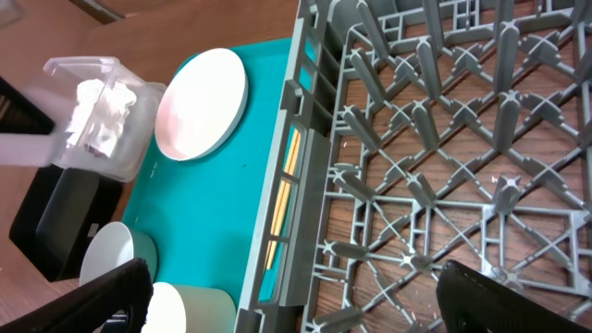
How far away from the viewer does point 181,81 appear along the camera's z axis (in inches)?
19.77

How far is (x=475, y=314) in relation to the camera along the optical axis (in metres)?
0.076

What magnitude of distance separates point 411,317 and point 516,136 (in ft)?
0.552

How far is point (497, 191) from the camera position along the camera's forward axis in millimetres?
210

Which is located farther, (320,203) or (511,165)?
(320,203)

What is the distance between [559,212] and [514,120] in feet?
0.258

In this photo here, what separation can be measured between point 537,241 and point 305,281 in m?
0.181

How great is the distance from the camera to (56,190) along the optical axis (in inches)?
25.07

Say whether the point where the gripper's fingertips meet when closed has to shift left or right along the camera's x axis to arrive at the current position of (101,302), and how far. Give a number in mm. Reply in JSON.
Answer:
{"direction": "left", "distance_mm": 46}

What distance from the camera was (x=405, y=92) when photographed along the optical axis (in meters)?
0.307

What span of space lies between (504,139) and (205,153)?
1.133 ft

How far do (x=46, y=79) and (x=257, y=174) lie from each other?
564mm

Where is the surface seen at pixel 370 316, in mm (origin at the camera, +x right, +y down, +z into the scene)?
(66, 130, 256)

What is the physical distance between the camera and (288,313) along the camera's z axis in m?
0.264

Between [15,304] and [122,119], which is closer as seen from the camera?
[122,119]

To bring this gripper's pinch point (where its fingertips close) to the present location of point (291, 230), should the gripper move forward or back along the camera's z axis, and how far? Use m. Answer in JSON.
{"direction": "forward", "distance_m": 0.167}

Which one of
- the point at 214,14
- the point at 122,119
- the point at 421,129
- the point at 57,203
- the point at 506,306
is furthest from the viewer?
the point at 57,203

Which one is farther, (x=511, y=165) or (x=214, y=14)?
(x=214, y=14)

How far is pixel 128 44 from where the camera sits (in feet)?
2.345

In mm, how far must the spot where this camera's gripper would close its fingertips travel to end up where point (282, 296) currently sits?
170

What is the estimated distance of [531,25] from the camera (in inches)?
10.16

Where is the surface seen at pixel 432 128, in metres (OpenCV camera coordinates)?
(0.105, -0.028, 0.226)

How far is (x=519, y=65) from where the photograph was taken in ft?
0.840

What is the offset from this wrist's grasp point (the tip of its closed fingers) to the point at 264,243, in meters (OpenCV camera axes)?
(-0.022, 0.025, 0.133)

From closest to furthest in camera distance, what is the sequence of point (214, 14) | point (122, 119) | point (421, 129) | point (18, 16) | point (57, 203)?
1. point (421, 129)
2. point (18, 16)
3. point (122, 119)
4. point (214, 14)
5. point (57, 203)

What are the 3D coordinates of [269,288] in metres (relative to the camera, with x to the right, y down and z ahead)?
(-0.025, 0.128, 0.312)

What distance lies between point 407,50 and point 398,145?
0.107m
